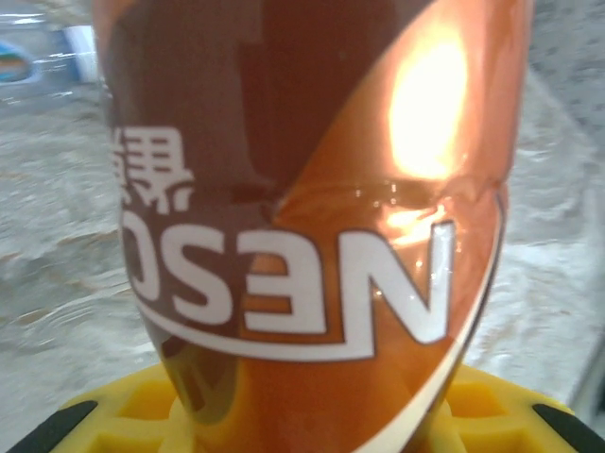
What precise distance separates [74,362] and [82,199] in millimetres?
94

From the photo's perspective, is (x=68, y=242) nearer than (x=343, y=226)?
No

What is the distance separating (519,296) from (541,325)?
0.105 ft

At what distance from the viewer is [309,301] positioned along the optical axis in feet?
0.16

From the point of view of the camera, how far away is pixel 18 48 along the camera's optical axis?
0.24 meters

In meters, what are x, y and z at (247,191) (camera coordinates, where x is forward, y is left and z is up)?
(0.048, 0.008, 0.005)

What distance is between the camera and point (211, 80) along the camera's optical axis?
4.6 cm

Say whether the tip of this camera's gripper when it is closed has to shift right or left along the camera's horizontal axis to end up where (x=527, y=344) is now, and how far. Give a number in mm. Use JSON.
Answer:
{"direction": "right", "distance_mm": 193}

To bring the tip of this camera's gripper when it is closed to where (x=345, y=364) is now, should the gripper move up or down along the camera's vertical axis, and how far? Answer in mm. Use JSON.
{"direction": "up", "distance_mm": 17}

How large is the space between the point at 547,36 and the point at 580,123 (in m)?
0.15

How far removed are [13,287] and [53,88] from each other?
0.13 m

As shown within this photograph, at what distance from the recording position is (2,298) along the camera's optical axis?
187 mm

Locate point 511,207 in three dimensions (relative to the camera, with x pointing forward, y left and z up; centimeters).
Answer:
(39.4, -21.9, 2.1)

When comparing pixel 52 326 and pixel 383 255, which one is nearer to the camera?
pixel 383 255

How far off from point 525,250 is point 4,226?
42.4 centimetres

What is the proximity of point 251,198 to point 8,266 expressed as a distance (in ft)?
0.69

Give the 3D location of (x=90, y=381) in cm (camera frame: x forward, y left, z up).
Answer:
(18.8, 11.1, -7.9)

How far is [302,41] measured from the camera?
0.142 ft

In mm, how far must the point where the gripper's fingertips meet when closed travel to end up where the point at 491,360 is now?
264

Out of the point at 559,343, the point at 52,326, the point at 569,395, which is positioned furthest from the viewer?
the point at 559,343

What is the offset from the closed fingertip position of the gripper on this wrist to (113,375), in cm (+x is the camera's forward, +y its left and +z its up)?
(10.0, 10.3, -4.3)

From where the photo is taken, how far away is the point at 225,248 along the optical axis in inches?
1.94

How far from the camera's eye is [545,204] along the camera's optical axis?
1.388 feet

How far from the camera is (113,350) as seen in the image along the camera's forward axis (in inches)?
7.77

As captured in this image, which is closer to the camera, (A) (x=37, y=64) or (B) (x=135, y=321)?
(B) (x=135, y=321)

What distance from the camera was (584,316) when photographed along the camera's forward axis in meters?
0.37

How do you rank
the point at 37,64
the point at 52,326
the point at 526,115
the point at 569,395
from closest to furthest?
the point at 52,326 < the point at 37,64 < the point at 569,395 < the point at 526,115
